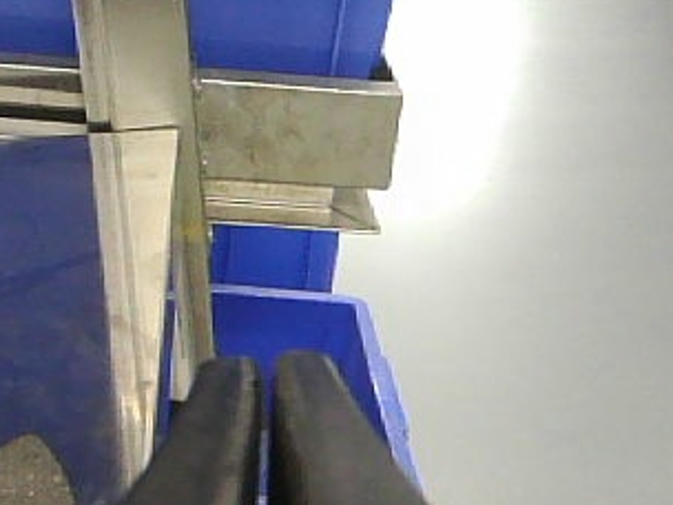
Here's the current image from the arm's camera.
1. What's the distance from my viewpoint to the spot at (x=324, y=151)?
74.1 centimetres
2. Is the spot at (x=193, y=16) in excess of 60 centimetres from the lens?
yes
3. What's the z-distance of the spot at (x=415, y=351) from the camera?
196.2 centimetres
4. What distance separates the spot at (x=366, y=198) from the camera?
79.7 centimetres
